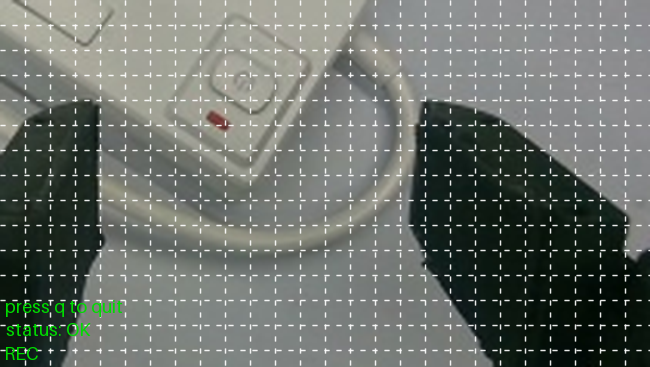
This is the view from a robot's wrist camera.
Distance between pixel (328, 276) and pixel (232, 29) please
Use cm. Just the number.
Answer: 8.1
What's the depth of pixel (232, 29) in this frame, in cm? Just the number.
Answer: 19.0
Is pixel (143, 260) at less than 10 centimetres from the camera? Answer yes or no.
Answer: No.
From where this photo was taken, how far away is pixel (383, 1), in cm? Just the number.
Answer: 23.4
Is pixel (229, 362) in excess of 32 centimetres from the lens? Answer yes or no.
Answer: No.
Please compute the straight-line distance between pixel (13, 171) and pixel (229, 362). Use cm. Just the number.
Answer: 13.7
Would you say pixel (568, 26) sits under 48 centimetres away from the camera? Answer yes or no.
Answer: Yes.
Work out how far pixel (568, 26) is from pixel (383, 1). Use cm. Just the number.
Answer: 6.8
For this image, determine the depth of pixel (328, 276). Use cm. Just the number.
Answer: 21.3
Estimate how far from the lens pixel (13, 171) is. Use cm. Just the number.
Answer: 7.4
